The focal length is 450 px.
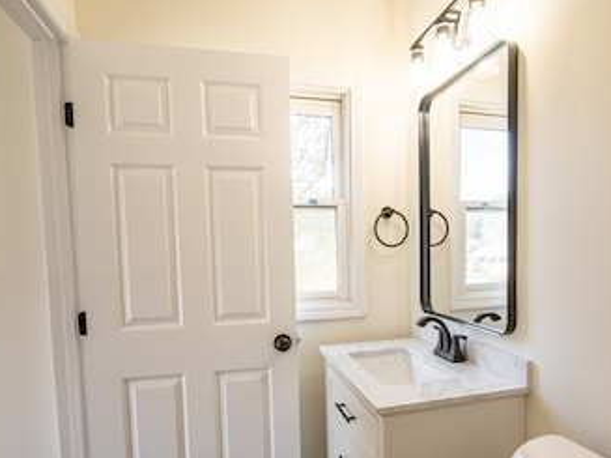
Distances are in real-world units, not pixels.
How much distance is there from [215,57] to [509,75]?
1.06 meters

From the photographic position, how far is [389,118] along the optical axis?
2.10 meters

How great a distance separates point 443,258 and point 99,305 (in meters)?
1.30

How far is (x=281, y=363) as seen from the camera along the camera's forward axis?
1.81 m

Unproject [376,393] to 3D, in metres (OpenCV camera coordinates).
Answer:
(0.22, 0.49, 1.26)

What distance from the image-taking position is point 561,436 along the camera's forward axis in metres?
1.01

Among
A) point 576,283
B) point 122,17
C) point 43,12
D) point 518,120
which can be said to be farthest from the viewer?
point 122,17

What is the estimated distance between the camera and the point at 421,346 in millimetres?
1856

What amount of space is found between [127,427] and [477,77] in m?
1.79

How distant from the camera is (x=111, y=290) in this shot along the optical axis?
1730 mm

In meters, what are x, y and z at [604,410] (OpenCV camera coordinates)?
(0.73, 0.44, 0.97)

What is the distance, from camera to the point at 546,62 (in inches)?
47.7

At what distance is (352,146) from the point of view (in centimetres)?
206

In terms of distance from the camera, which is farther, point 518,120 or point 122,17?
point 122,17

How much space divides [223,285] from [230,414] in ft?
1.69

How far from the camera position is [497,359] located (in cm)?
138

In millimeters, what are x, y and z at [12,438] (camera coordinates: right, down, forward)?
(-1063, 789, 1754)

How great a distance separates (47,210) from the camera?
173 centimetres

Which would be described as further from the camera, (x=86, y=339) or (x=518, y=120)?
(x=86, y=339)

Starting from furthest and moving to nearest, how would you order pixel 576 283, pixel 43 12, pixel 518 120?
1. pixel 43 12
2. pixel 518 120
3. pixel 576 283

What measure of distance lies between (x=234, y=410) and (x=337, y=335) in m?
0.54

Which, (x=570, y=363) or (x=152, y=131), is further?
(x=152, y=131)

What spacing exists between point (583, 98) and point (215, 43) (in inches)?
57.5
